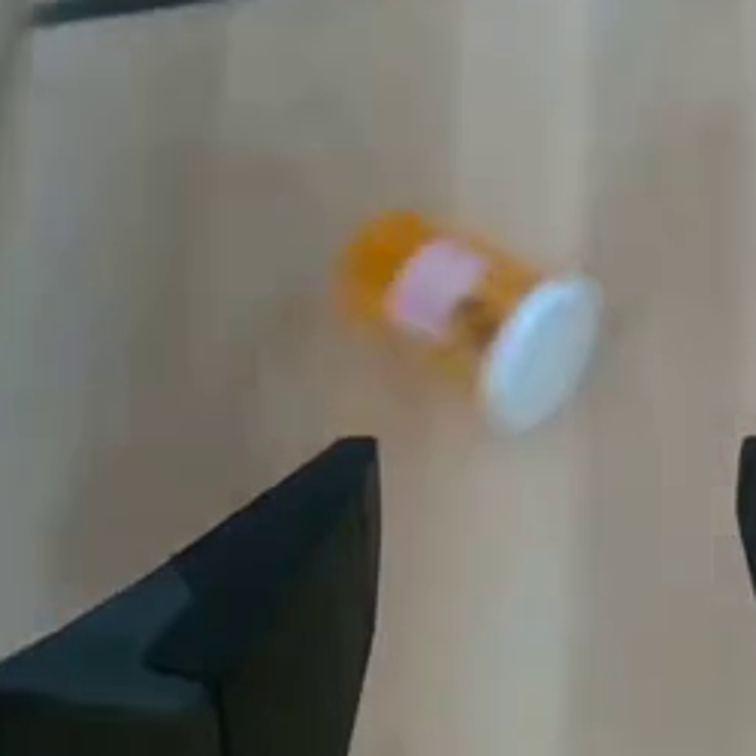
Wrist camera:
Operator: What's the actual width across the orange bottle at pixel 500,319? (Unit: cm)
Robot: 3.9cm
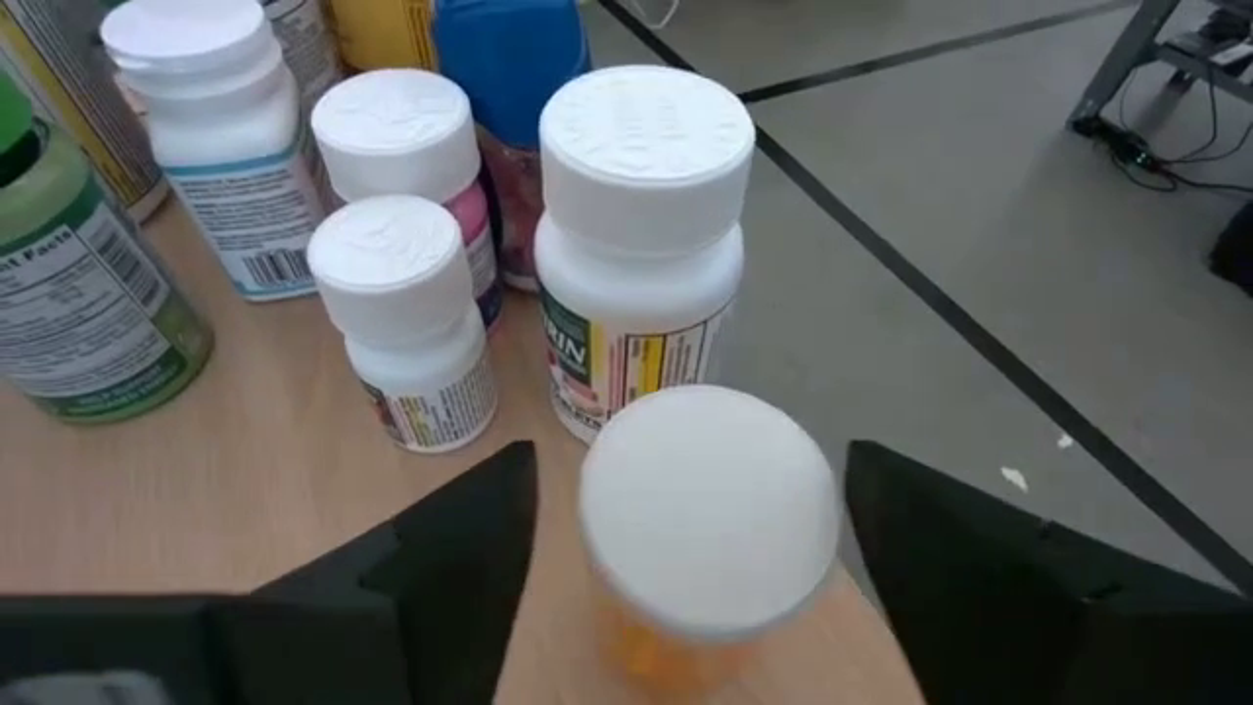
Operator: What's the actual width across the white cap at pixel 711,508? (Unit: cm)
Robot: 4.4cm
